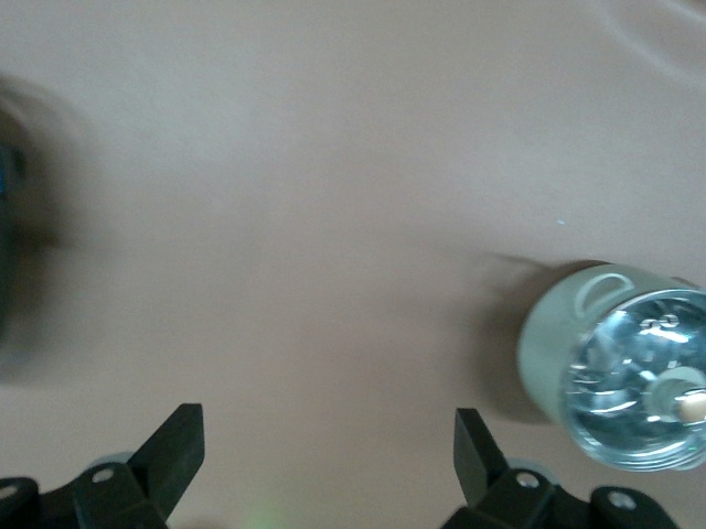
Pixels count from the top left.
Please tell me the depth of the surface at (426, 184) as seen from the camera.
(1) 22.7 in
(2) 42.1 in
1
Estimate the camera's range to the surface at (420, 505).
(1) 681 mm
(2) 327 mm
1
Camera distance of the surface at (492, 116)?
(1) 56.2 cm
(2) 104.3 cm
1
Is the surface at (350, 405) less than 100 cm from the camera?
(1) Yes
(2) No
1
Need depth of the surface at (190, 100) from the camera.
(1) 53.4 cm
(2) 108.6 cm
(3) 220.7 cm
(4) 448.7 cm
1
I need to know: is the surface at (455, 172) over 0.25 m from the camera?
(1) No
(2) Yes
2
